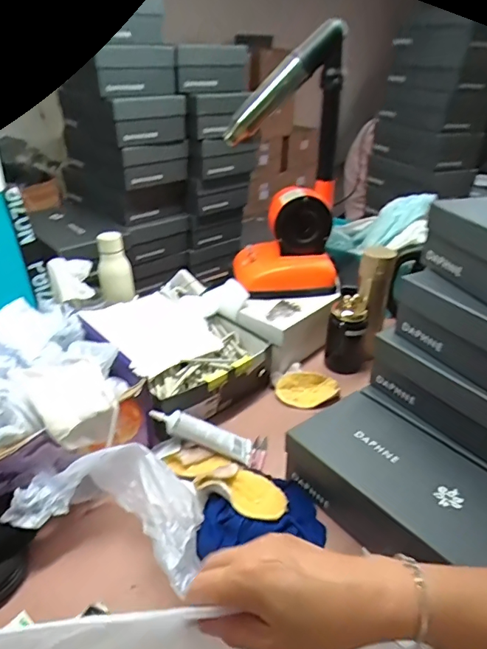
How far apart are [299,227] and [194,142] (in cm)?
34.2

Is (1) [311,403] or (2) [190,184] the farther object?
(2) [190,184]

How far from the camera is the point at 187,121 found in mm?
1103

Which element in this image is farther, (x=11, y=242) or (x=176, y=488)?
(x=11, y=242)

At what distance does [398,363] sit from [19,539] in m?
0.567

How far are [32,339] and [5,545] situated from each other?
30.9 centimetres

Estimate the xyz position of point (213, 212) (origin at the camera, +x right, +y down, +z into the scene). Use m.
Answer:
(-0.077, -0.289, 1.230)

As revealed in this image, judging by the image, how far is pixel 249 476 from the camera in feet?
2.296

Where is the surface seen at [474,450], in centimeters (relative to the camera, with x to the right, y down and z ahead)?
(31.4, 17.2, 65.0)

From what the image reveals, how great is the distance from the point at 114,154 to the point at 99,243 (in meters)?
0.211

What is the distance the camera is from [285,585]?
29.6 centimetres

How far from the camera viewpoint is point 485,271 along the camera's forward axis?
23.86 inches

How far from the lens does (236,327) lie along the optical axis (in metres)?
0.959

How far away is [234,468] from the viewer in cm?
69.3

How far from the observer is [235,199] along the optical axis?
1.253 m

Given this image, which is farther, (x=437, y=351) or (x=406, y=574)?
(x=437, y=351)

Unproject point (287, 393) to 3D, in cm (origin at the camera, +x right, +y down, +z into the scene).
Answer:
(8.3, 13.0, 90.0)

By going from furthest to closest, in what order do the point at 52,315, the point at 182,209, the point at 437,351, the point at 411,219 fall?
the point at 182,209 > the point at 411,219 > the point at 52,315 > the point at 437,351

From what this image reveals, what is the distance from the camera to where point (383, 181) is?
1431 millimetres

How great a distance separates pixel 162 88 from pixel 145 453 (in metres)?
0.808

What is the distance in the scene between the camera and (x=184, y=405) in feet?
2.540

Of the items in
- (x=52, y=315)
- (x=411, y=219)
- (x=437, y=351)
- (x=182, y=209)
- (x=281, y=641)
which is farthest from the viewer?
(x=182, y=209)

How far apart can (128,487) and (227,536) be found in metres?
0.148
